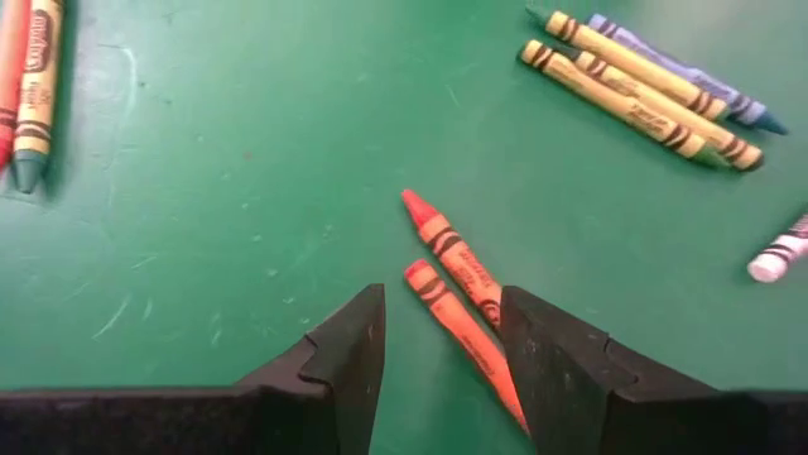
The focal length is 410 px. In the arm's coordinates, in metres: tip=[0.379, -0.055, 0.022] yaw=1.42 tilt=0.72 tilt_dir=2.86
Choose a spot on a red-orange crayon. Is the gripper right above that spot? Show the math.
Red-orange crayon: at (438, 297)
Where the gripper would land: (432, 314)
Offset right in the picture ≈ 0.002 m
Offset up in the picture ≈ 0.005 m
Picture right, in the arm's axes = (cos(yaw), sin(yaw)) = (cos(1.42), sin(1.42)) = (0.150, 0.989)
Picture up, in the arm's axes = (-sin(yaw), cos(yaw)) = (-0.989, 0.150)
Move = offset right × picture right + offset up × picture up = 0.002 × (0.150, 0.989) + 0.005 × (-0.989, 0.150) = (-0.005, 0.003) m
Target = tip + move = (0.379, -0.055) + (-0.005, 0.003) = (0.374, -0.052) m
Distance to move = √((-0.005)² + 0.003²) = 0.006 m
Lined up (within 0.02 m)? 0.006 < 0.02, so yes
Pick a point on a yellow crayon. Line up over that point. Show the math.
Yellow crayon: at (674, 134)
Where the gripper would land: (432, 314)
Offset right in the picture ≈ 0.095 m
Offset up in the picture ≈ 0.070 m
Picture right, in the arm's axes = (cos(yaw), sin(yaw)) = (cos(1.42), sin(1.42)) = (0.150, 0.989)
Picture up, in the arm's axes = (-sin(yaw), cos(yaw)) = (-0.989, 0.150)
Move = offset right × picture right + offset up × picture up = 0.095 × (0.150, 0.989) + 0.070 × (-0.989, 0.150) = (-0.055, 0.104) m
Target = tip + move = (0.379, -0.055) + (-0.055, 0.104) = (0.324, 0.049) m
Distance to move = √((-0.055)² + 0.104²) = 0.118 m
Already lined up (within 0.02 m)? 0.118 ≥ 0.02, so no
